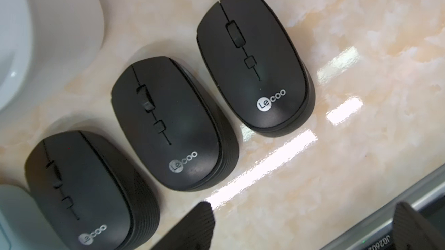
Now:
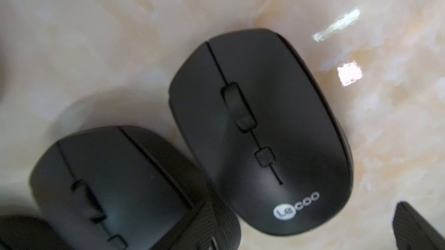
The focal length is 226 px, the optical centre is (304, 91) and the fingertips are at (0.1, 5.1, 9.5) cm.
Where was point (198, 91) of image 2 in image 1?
[213, 27]
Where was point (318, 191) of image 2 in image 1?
[285, 89]
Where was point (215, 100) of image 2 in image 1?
[222, 31]
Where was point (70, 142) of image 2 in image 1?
[139, 63]
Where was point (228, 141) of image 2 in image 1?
[229, 57]
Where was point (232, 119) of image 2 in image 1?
[232, 40]
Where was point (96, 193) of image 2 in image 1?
[150, 93]
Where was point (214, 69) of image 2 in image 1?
[222, 14]
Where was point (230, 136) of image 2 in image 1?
[231, 52]
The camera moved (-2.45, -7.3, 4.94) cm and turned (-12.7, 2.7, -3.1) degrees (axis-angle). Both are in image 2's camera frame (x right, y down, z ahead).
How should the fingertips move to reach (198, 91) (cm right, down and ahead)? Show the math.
Same point in image 1: (213, 27)
Lens distortion: small
Corrected for the turn = (213, 27) rotated by (12.7, -2.7, 3.1) degrees = (196, -40)
Disparity in y = -40 − 91 = -131 px
Pixels from centre = -40 − 91 = -131 px
Depth = (focal length × move down − pixels from centre × move ahead) ÷ disparity = (226 × (-7.3) − (-131) × 4.94) ÷ (-131) = (-1649.8 − (-647.14)) ÷ (-131) = -1002.66 ÷ (-131) = 7.7 cm
Right of the camera = (x − centre x) × depth ÷ focal length = (198 − 304) × 7.7 ÷ 226 = -3.6 cm
Down from the camera = (y − centre y) × depth ÷ focal length = (91 − 91) × 7.7 ÷ 226 = 0.0 cm
From the fingertips = (right, down, depth) − fingertips = (-3.6, 0.0, 7.7) − (0.1, 5.1, 9.5) = (-3.7, -5.1, -1.8) cm
If I closed now, would that point be between the fingertips? no
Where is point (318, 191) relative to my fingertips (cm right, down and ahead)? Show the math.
Same point in image 1: (285, 89)
Lens distortion: small
Corrected for the turn = (285, 89) rotated by (12.7, -2.7, 3.1) degrees = (275, 36)
Disparity in y = 36 − 191 = -155 px
Pixels from centre = 36 − 91 = -55 px
Depth = (focal length × move down − pixels from centre × move ahead) ÷ disparity = (226 × (-7.3) − (-55) × 4.94) ÷ (-155) = (-1649.8 − (-271.7)) ÷ (-155) = -1378.1 ÷ (-155) = 8.9 cm
Right of the camera ≈ 0.5 cm
Down from the camera ≈ 3.7 cm
From the fingertips = (right, down, depth) − fingertips = (0.5, 3.7, 8.9) − (0.1, 5.1, 9.5) = (0.4, -1.4, -0.6) cm
If I closed now, would that point be between the fingertips? maybe
